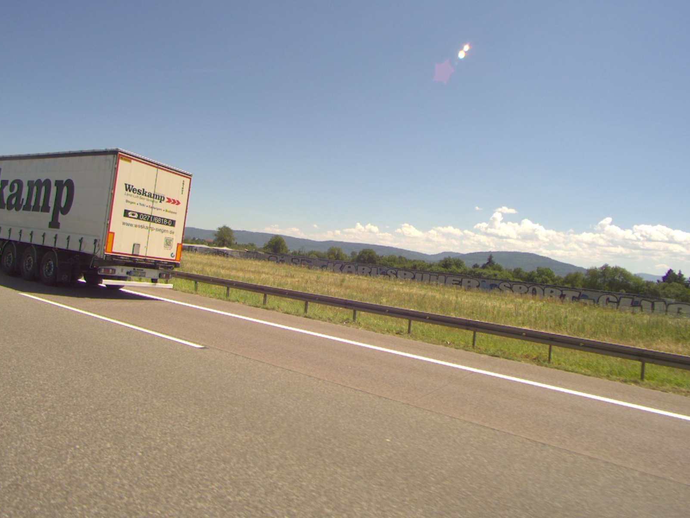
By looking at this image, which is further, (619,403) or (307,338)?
(307,338)

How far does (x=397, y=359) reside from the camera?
343 inches

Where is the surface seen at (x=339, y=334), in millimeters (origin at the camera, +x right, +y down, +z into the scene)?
(-148, 1934, 11259)

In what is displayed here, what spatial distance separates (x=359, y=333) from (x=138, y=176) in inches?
282

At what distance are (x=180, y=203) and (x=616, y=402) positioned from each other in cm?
1129

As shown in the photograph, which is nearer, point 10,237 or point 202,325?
point 202,325

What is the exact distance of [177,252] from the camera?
12.2 metres

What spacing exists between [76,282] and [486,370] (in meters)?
11.2

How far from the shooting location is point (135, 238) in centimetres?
1094

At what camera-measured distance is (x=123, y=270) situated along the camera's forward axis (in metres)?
11.5

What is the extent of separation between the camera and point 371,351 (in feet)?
30.5

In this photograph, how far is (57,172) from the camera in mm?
12939

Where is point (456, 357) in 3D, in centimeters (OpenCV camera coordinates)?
(261, 223, 1007)

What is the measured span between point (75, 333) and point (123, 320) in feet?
5.95

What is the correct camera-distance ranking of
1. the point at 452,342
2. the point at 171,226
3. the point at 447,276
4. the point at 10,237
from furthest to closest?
the point at 447,276 > the point at 10,237 > the point at 452,342 > the point at 171,226

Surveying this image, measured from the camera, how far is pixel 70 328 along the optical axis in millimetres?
7148

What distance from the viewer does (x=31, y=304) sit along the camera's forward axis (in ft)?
29.3

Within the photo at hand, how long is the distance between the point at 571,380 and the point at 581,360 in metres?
4.53

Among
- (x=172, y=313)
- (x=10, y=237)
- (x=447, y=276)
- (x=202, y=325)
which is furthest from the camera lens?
(x=447, y=276)

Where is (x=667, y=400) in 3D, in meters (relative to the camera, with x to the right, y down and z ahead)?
(6.25, 2.66, 8.44)

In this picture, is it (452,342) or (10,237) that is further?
(10,237)

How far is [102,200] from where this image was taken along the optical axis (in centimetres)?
1158

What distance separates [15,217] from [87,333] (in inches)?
398
